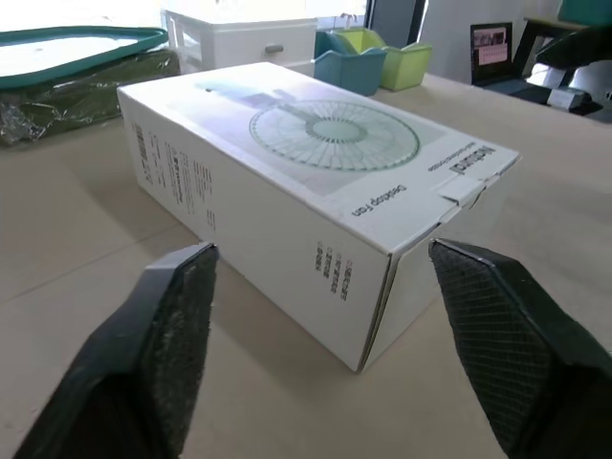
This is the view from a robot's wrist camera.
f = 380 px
Q1. How far back from the lens is pixel (19,284)?
A1. 22.2 cm.

Q2. Pixel (263,310) is how far from the camera?
A2. 22.4 cm.

Q3. Tell me whether pixel (277,287) is closer to the camera than pixel (143,255). True or false?
A3. True.

Q4. What depth would a depth sensor at the camera report for pixel (73,318)?
A4. 20.7 cm.

Q5. Tell me how far into the scene pixel (236,142) sits, measured from the camera.
A5. 21.3 cm.

Q6. Camera distance of pixel (324,251)?
A6. 17.5 cm.

Q7. Report the point-to-point distance between pixel (277,287) and pixel (236,142).
A7. 8.6 cm.

Q8. Kindly provide the distance between pixel (143,255) and pixel (19,284).
A8. 7.1 cm.

